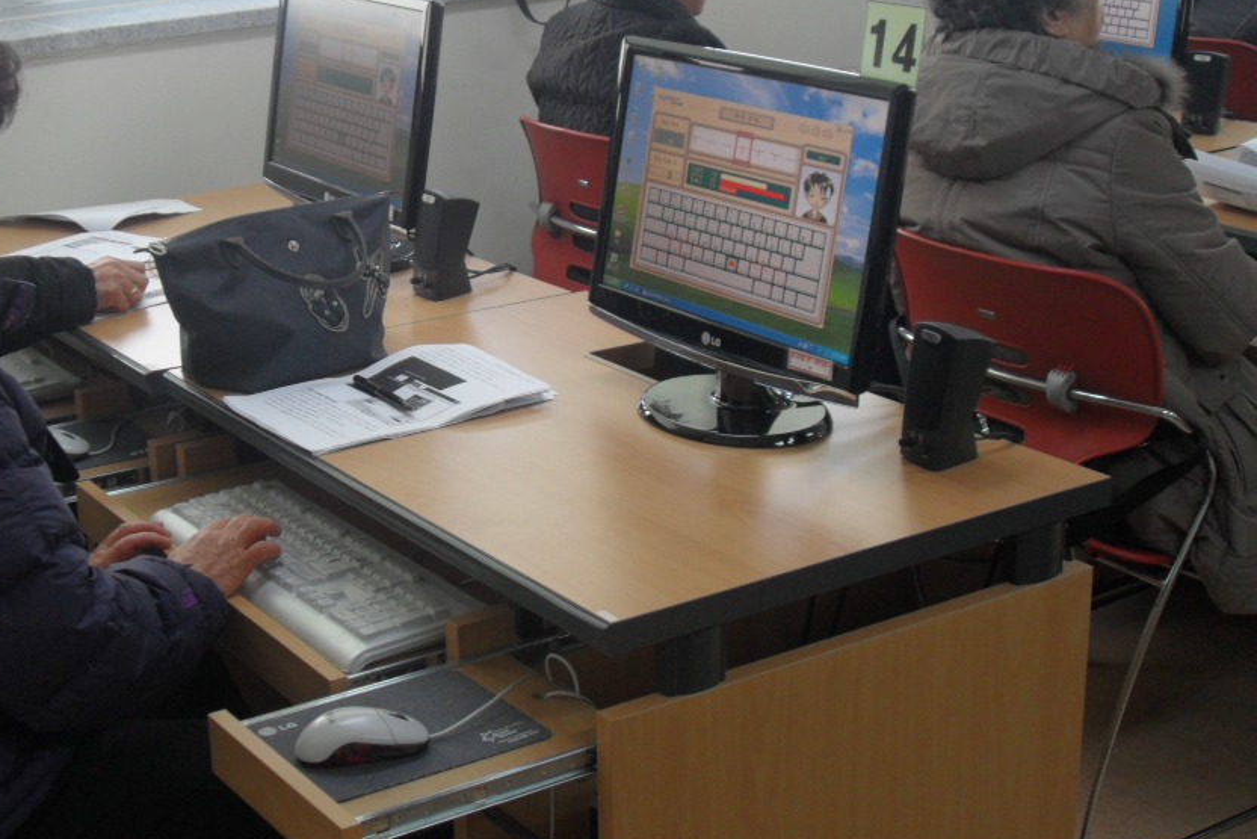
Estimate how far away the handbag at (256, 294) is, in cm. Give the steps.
Opposite edges: (159, 277), (389, 277)
Actual size ≈ 26.0 cm
Apparent size = 389 − 159 = 230 px
Focal length ≈ 2230 px
Depth = focal length × actual size ÷ apparent size = 2230 × 26.0 ÷ 230 = 252.1 cm
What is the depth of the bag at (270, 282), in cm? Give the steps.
Opposite edges: (159, 278), (389, 278)
Actual size ≈ 25.9 cm
Apparent size = 389 − 159 = 230 px
Depth = focal length × actual size ÷ apparent size = 2230 × 25.9 ÷ 230 = 251.1 cm
